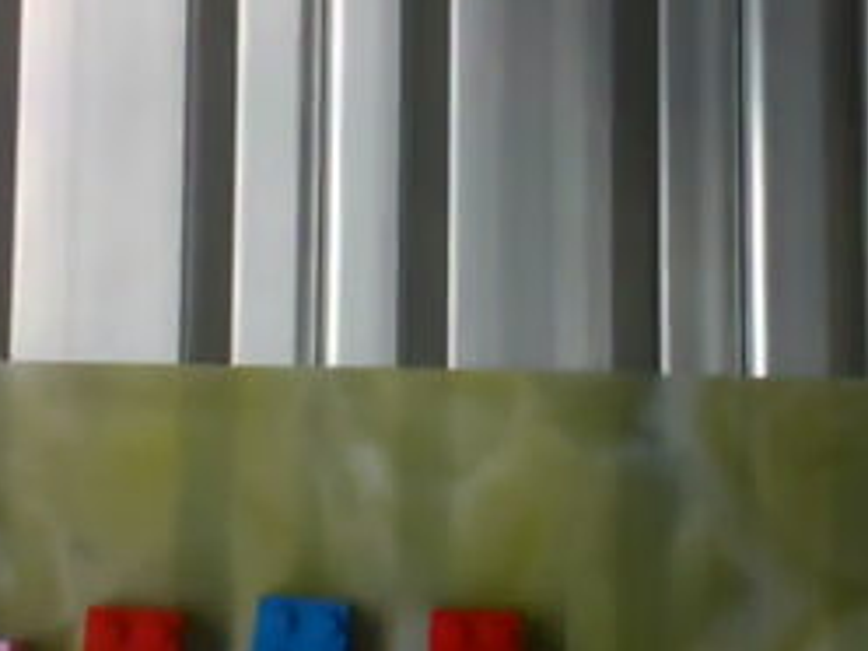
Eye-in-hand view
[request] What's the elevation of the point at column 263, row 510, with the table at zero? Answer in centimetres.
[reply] 0.0 cm
